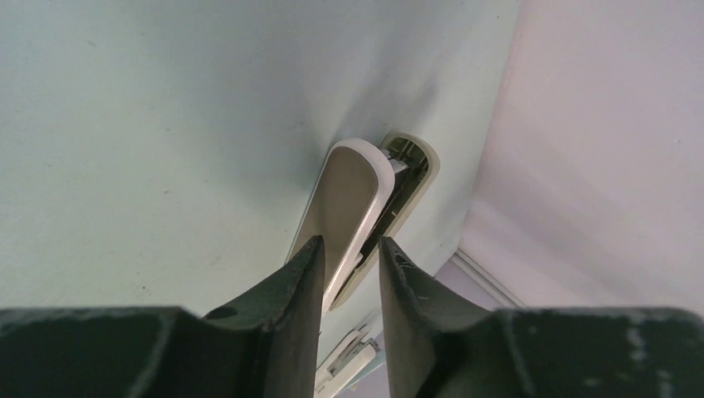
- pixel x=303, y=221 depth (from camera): 0.16 meters.
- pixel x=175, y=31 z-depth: 0.07 meters.
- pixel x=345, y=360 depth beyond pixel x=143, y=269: 0.35 meters.
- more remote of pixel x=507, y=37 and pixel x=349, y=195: Pixel x=507, y=37.
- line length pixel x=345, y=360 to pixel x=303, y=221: 0.36 meters.
